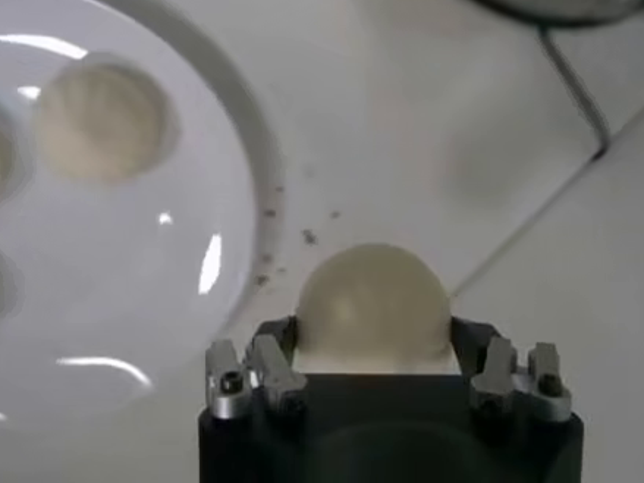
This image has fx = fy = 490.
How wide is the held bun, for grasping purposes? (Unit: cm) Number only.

7.2

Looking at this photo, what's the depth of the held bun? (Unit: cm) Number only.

22.9

